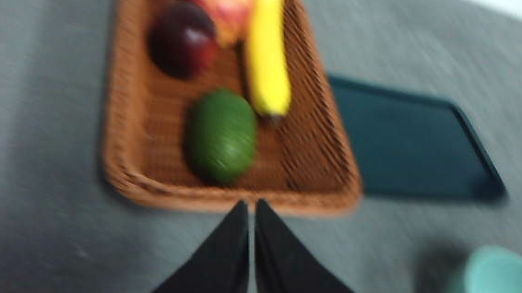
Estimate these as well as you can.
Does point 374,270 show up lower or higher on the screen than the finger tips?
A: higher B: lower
B
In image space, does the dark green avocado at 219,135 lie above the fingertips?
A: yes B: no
A
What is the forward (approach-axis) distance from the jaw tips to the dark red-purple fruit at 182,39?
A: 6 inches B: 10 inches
B
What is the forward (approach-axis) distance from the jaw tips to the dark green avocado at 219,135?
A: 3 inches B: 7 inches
B
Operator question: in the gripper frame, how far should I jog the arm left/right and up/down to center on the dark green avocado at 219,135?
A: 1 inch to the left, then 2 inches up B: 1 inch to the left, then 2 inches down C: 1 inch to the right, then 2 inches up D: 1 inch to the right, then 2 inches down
B
